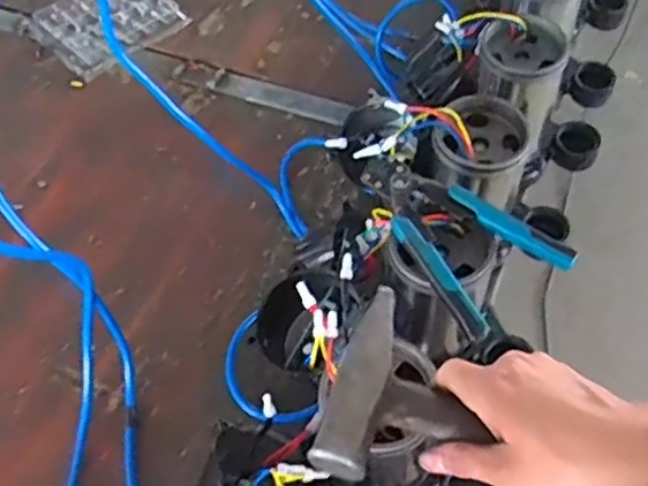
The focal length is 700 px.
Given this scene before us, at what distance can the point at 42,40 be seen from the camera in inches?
40.57

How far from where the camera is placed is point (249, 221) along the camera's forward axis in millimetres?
852

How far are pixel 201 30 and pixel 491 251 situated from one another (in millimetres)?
643

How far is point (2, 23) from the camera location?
1.042 metres

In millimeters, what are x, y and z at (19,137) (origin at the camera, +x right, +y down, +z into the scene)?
(-383, -133, 928)

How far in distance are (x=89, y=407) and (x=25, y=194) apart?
1.045 ft

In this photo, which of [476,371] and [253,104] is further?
[253,104]

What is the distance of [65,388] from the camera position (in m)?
0.744

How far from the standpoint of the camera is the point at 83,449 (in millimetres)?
705

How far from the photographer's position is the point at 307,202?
847 millimetres

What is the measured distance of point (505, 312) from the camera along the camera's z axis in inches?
61.44

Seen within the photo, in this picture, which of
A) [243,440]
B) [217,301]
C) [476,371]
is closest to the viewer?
[476,371]

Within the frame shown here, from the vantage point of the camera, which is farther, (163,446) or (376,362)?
(163,446)

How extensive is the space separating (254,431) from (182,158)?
1.337ft

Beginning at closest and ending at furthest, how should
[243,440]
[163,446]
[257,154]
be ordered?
[243,440], [163,446], [257,154]

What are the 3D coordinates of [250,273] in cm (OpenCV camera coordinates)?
(-8.1, 3.4, 79.7)

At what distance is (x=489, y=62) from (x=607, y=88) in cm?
26.6

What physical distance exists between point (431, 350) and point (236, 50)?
0.577m

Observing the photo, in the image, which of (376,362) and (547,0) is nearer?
(376,362)

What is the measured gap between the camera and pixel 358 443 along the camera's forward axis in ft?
1.423

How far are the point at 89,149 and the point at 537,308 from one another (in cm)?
103.4

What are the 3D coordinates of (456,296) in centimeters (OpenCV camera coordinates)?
(10.4, 4.2, 54.1)

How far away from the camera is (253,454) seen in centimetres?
63.6
